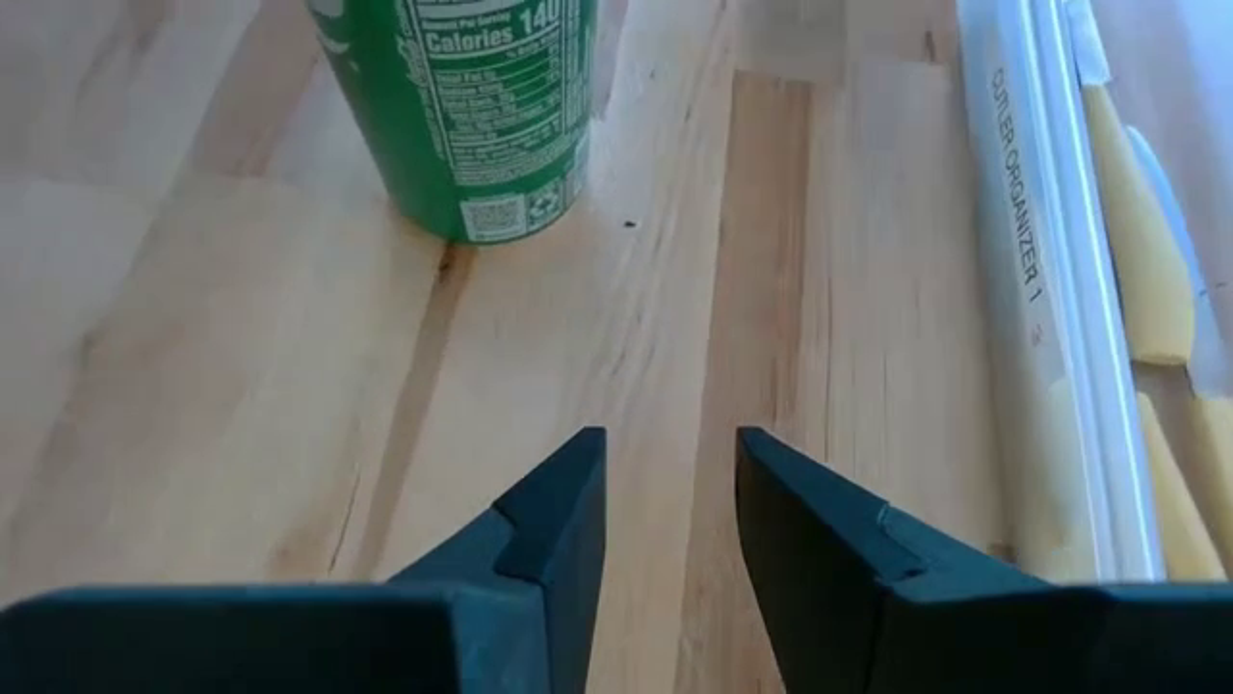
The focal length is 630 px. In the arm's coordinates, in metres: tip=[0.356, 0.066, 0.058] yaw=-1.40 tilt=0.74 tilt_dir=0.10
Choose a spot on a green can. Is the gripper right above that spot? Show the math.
Green can: pixel (459, 70)
Going straight down, the gripper lands at: (637, 505)
Error right in the picture ≈ -0.043 m
Error up in the picture ≈ 0.074 m
Picture right, in the arm's axes = (cos(yaw), sin(yaw)) = (cos(-1.40), sin(-1.40)) = (0.170, -0.985)
Picture up, in the arm's axes = (-sin(yaw), cos(yaw)) = (0.985, 0.170)
Move = error right · picture right + error up · picture up = -0.043 · (0.170, -0.985) + 0.074 · (0.985, 0.170) = (0.066, 0.055) m
Target = tip + move = (0.356, 0.066) + (0.066, 0.055) = (0.422, 0.121) m
Distance to move = √(0.066² + 0.055²) = 0.086 m
Lined up (within 0.02 m)? 0.086 ≥ 0.02, so no
